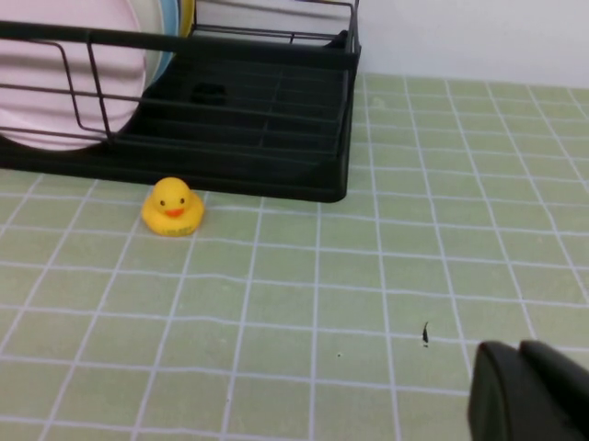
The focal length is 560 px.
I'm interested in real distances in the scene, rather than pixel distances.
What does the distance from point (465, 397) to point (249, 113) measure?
1.029 feet

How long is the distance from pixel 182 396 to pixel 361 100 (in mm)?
417

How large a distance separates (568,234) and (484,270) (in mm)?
100

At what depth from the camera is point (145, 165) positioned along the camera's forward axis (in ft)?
1.565

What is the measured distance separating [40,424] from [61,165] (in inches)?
9.56

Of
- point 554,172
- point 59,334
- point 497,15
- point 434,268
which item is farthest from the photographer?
point 497,15

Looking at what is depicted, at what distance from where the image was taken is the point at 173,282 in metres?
0.401

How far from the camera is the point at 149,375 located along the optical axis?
34.2 centimetres

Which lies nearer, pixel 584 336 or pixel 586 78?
pixel 584 336

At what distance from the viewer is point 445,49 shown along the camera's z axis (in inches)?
26.83

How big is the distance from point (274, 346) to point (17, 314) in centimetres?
17.0

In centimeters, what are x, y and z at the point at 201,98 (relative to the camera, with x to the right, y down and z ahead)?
(-9.3, -13.6, 56.6)

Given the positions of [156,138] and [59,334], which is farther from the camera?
[156,138]

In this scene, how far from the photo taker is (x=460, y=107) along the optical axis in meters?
0.641

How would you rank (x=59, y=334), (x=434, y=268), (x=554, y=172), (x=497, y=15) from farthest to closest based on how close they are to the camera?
(x=497, y=15) → (x=554, y=172) → (x=434, y=268) → (x=59, y=334)

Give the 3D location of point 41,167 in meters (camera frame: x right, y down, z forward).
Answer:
(-0.216, -0.056, 0.484)

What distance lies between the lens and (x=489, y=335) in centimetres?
38.7

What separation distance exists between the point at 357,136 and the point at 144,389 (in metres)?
0.346

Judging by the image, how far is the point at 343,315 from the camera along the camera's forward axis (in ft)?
1.280

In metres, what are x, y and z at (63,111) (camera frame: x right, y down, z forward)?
(-0.194, -0.103, 0.479)

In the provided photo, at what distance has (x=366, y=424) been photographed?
1.078 feet

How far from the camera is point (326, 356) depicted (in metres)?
0.363

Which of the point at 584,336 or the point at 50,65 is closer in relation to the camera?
the point at 584,336
